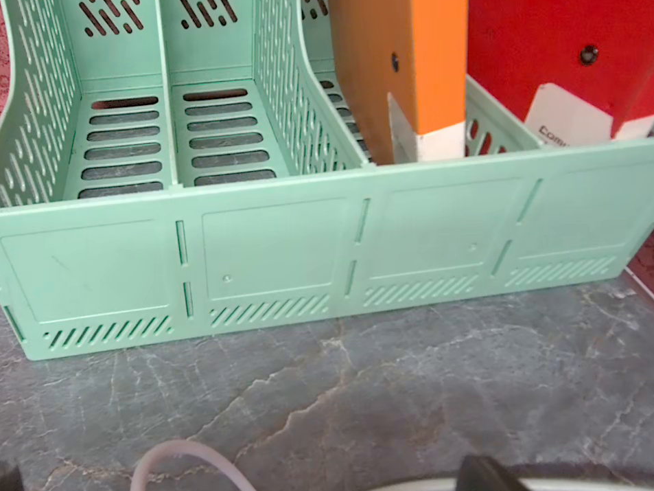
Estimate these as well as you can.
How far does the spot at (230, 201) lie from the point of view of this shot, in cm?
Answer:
~18.1 cm
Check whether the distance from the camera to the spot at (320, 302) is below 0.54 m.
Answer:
yes
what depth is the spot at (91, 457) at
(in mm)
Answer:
~188 mm
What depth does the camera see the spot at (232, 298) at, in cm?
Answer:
~22.2 cm
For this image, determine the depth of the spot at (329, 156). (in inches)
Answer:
~9.3 in
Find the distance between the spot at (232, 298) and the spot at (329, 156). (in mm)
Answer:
~82 mm
